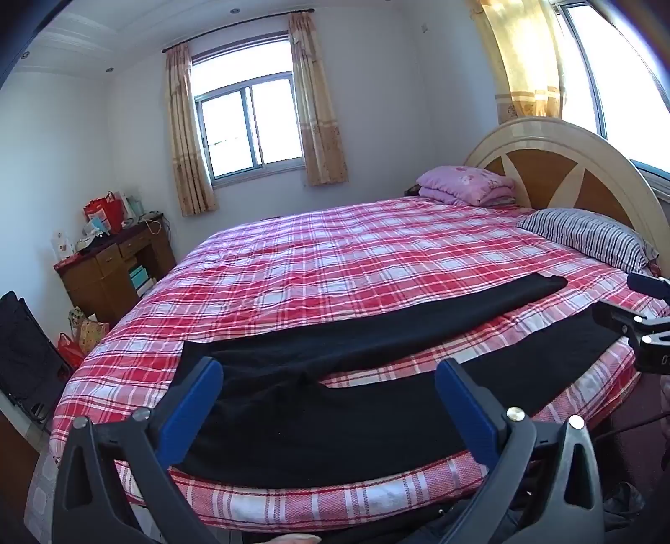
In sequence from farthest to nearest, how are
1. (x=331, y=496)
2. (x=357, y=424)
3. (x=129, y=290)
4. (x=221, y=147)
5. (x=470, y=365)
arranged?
(x=221, y=147) > (x=129, y=290) > (x=470, y=365) > (x=357, y=424) > (x=331, y=496)

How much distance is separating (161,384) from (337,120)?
7.750 feet

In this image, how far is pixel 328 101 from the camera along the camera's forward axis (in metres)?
1.874

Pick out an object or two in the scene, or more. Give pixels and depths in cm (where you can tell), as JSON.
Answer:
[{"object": "black pants", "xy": [335, 402], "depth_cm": 32.5}, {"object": "striped pillow", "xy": [586, 234]}, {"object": "bed", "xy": [343, 260], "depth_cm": 78.5}]

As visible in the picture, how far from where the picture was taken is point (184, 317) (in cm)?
59.2

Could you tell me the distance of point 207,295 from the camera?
697 mm

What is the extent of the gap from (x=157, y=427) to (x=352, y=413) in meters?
0.290

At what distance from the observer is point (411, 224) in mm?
1034

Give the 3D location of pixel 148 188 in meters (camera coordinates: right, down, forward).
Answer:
(-1.906, -1.026, 2.100)

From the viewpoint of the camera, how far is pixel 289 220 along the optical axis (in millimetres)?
1464

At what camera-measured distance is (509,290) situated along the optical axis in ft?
1.555

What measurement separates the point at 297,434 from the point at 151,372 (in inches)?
13.08

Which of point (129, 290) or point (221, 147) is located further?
point (221, 147)

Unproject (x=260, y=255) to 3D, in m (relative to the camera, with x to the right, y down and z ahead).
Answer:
(-0.254, -0.115, 0.954)

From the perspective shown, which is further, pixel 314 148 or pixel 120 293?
pixel 314 148

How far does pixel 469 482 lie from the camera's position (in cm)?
19.5

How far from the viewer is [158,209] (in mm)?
2210

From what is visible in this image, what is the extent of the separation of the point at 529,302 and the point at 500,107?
147.0cm
